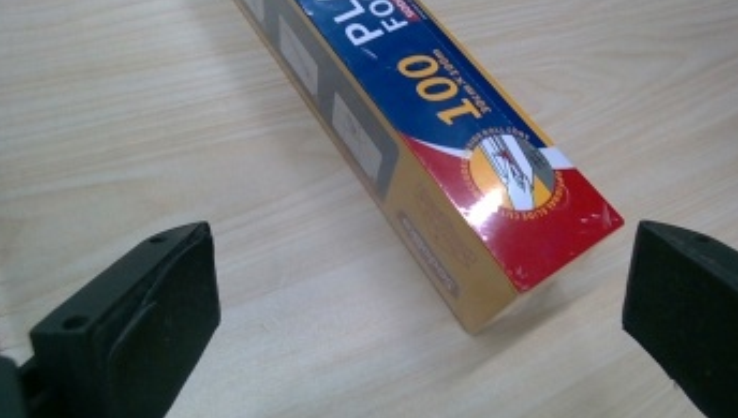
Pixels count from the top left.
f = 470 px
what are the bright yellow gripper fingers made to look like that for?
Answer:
they aren't yellow, they're black
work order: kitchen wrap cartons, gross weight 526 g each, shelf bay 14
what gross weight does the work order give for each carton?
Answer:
526 g
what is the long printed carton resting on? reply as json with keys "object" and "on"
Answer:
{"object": "long printed carton", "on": "pale wood-grain surface"}
The spot at pixel <683, 187> and the box located at <425, 129>: distance? Tell me briefly.
Answer:
roughly 16.6cm
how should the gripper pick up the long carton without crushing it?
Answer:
gently, across its narrow width
